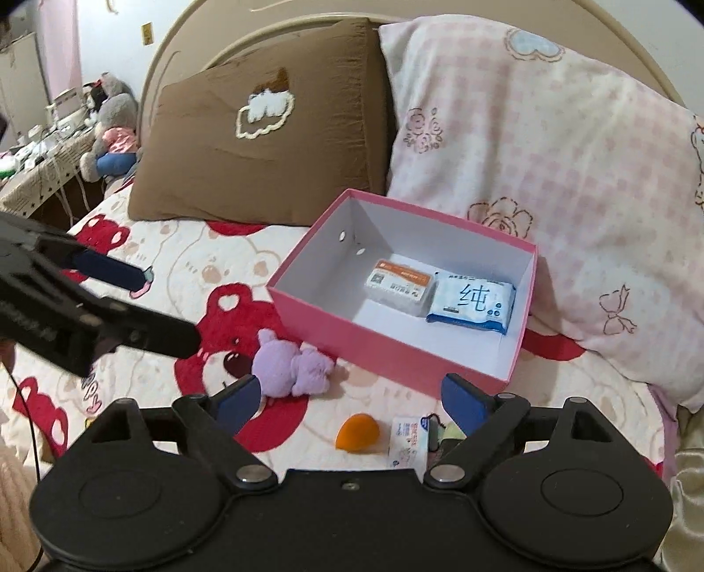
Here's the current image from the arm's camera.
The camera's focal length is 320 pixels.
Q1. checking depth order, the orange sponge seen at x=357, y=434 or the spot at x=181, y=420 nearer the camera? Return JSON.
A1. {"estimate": "spot at x=181, y=420"}

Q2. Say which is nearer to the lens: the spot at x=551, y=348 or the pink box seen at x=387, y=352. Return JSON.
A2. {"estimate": "pink box seen at x=387, y=352"}

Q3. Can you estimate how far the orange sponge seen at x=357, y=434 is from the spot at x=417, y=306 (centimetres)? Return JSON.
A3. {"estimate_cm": 18.6}

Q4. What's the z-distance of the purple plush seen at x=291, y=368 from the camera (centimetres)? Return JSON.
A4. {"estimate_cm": 38.9}

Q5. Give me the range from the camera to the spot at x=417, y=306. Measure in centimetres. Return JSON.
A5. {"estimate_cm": 43.2}

